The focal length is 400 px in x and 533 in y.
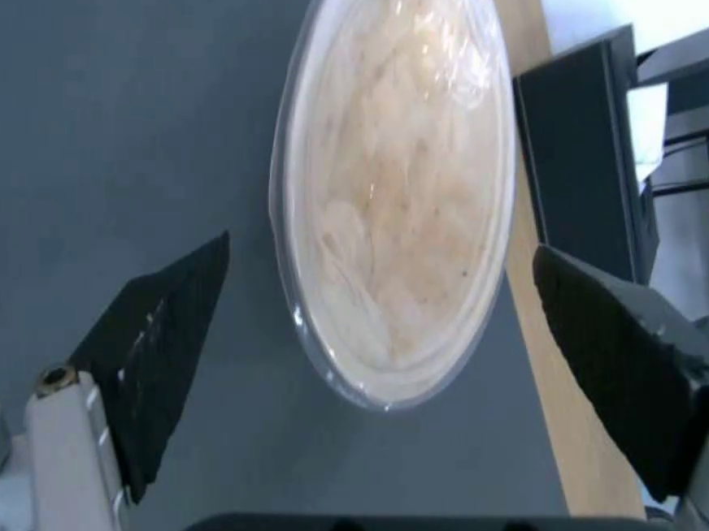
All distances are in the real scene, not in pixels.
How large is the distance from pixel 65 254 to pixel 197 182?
5.6cm

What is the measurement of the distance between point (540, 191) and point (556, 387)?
16.5 centimetres

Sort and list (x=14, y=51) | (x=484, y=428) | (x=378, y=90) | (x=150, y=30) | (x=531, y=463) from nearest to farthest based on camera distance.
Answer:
(x=14, y=51) < (x=150, y=30) < (x=378, y=90) < (x=484, y=428) < (x=531, y=463)

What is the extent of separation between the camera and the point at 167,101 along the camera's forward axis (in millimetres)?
174

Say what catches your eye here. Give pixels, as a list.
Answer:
- bowl (395, 178)

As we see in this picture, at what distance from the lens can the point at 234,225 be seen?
0.636 feet

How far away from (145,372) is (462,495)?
284 millimetres

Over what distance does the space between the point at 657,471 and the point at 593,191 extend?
0.368 metres

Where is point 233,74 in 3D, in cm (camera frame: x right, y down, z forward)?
(-6.0, -7.2, 19.6)

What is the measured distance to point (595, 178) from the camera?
38.9cm

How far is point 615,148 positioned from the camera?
0.372 metres

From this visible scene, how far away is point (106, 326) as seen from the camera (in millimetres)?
84

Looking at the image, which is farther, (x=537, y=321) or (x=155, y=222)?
(x=537, y=321)

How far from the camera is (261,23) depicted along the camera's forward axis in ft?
0.684

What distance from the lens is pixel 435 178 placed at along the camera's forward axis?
238 millimetres

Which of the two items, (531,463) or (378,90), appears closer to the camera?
(378,90)

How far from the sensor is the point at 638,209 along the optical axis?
0.384 m

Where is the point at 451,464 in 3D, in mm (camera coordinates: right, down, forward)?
(73, 113, 302)
